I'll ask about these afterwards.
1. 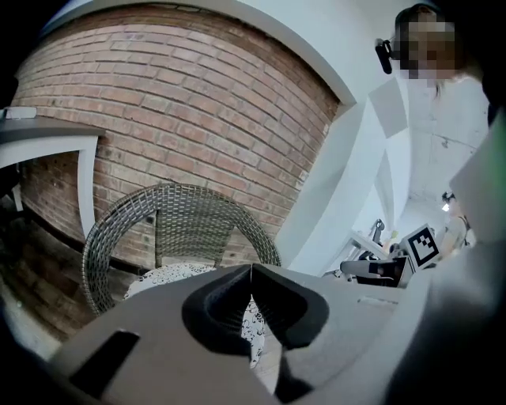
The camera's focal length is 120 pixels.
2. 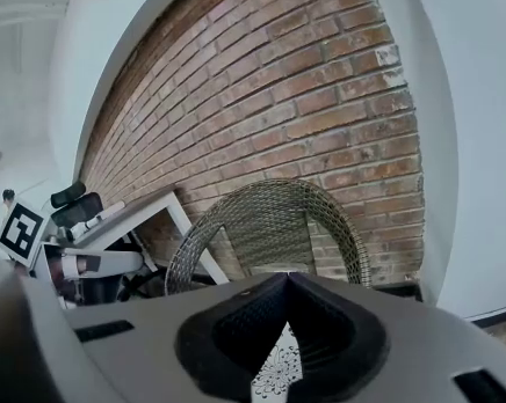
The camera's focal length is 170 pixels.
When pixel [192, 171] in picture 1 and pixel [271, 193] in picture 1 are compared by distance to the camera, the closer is pixel [192, 171] in picture 1.
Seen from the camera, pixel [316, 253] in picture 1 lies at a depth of 24 in.
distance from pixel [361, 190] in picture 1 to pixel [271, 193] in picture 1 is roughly 21 in
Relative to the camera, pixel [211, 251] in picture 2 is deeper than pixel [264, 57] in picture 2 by 24 in.
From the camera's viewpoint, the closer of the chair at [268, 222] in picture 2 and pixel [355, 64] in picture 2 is pixel [355, 64] in picture 2.
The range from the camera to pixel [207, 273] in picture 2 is 47 in.
